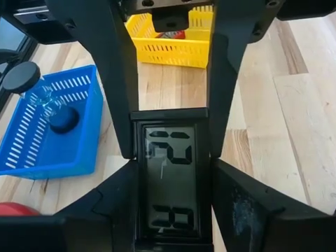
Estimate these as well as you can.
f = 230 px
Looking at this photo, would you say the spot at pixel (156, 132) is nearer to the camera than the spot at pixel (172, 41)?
yes
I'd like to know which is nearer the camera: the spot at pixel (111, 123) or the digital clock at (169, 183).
the digital clock at (169, 183)
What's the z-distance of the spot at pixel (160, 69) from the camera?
around 362 mm
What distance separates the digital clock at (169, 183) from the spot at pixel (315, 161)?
around 208 mm
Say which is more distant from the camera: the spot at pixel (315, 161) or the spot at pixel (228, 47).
the spot at pixel (315, 161)
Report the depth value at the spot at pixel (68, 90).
around 336 mm
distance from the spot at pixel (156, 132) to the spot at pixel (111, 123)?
around 234 mm
